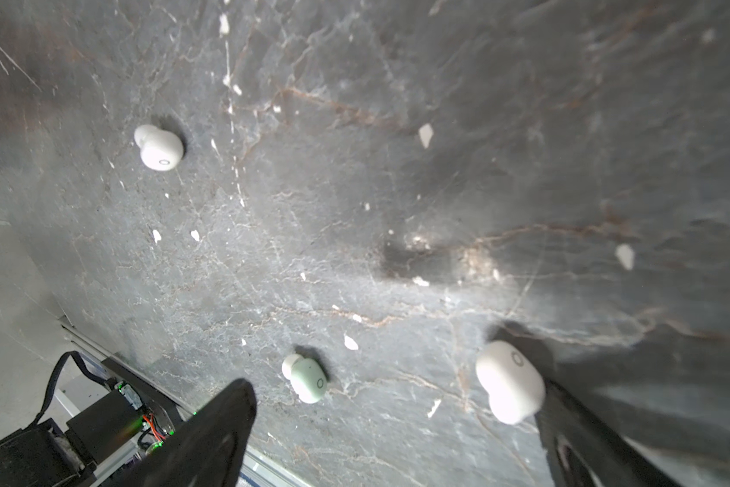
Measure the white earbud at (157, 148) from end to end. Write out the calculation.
Physical span: about 2.4 cm
Edge pixels: (134, 140), (181, 158)
Span in pixels = sqrt((181 - 134)^2 + (158 - 140)^2) = 50 px
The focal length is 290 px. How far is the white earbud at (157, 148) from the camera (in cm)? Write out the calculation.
Distance from the camera = focal length * physical span / span in pixels = 290 * 2.4 / 50 = 13.9 cm
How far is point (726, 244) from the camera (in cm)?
6.2
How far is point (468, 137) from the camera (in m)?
0.079
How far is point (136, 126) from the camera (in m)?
0.159
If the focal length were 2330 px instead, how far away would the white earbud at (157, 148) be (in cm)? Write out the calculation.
Distance from the camera = focal length * physical span / span in pixels = 2330 * 2.4 / 50 = 111.8 cm
